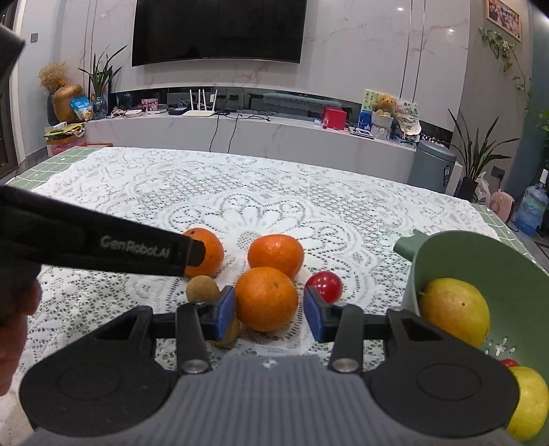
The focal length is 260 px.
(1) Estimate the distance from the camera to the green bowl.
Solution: About 168 mm.
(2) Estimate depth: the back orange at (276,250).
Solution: About 202 mm.
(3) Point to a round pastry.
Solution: There isn't a round pastry in this view.
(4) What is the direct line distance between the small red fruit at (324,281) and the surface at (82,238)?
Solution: About 170 mm.
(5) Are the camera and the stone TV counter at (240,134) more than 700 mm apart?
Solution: Yes.
